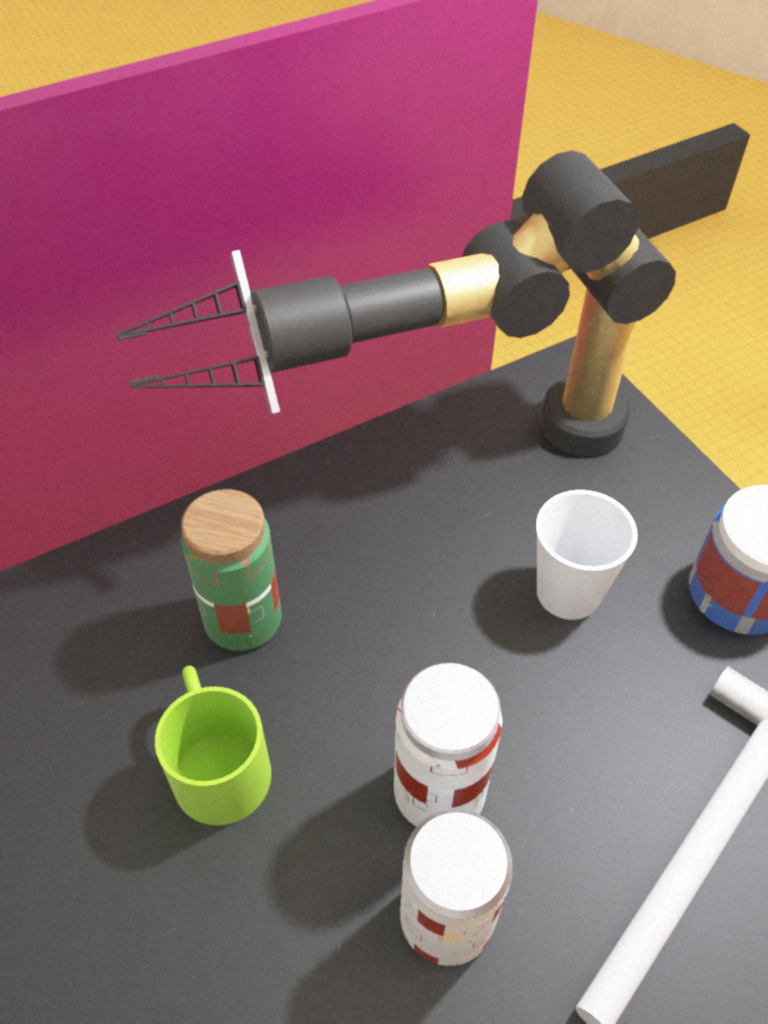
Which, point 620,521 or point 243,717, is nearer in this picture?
point 243,717

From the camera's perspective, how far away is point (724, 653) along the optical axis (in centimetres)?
81.0

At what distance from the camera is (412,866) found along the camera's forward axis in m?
0.581

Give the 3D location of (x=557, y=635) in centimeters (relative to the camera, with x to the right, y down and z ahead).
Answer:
(14.8, 10.5, 82.0)

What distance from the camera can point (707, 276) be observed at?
7.529ft

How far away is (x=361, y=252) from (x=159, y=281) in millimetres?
226

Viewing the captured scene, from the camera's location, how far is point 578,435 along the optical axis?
91.9cm

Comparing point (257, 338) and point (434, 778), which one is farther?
point (257, 338)

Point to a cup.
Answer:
(582, 542)

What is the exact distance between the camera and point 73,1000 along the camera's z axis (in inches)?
25.41

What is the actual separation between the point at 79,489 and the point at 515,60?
641 millimetres

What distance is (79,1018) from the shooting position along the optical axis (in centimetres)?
63.9

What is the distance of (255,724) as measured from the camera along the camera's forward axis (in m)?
0.709

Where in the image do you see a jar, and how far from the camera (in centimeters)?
(232, 568), 71.2 centimeters

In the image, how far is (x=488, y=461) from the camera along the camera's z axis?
940 millimetres

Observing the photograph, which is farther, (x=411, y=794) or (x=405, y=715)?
(x=411, y=794)

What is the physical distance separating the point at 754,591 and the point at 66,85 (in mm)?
679

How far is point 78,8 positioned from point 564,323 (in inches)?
81.03

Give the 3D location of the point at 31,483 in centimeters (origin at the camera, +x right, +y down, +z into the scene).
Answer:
(-37.5, -3.0, 102.6)
